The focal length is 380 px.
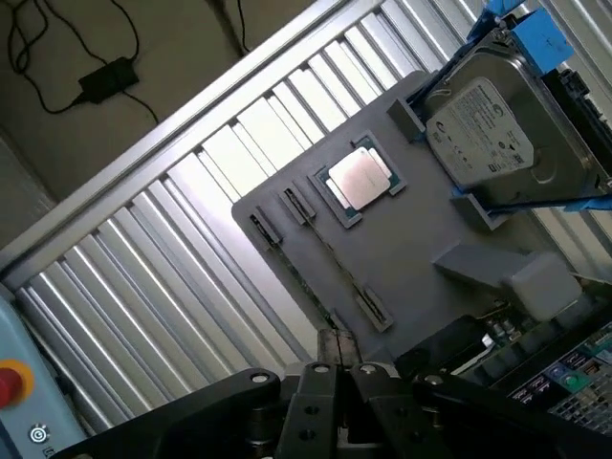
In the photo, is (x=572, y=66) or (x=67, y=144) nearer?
(x=572, y=66)

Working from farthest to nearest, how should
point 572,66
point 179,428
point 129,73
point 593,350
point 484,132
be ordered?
point 129,73 → point 572,66 → point 593,350 → point 484,132 → point 179,428

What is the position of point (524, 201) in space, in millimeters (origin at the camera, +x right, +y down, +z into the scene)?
(145, -22, 247)

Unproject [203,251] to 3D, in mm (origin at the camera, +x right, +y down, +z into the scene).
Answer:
(-92, 15, 338)

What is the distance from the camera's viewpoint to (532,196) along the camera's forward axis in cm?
23.5

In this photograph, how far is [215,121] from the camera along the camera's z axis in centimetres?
33.4

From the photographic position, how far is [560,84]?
176 millimetres

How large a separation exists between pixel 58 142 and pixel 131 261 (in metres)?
1.109

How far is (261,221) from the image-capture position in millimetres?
306

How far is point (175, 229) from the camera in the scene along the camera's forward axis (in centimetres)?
33.9

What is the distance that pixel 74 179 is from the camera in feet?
3.924

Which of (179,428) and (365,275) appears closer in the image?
(179,428)

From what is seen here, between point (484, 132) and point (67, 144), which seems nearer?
point (484, 132)

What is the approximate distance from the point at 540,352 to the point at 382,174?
20.4 cm

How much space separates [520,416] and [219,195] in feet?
0.954

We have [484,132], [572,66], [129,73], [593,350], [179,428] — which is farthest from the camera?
[129,73]

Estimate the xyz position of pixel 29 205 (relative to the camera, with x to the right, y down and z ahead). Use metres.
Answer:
(-0.821, -0.086, 1.107)

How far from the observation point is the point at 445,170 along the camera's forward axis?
1.064ft

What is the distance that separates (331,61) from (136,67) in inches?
42.78

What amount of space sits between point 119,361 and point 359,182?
0.270 m

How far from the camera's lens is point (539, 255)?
194mm

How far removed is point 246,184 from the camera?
1.098ft

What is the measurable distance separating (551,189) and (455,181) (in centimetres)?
10.4
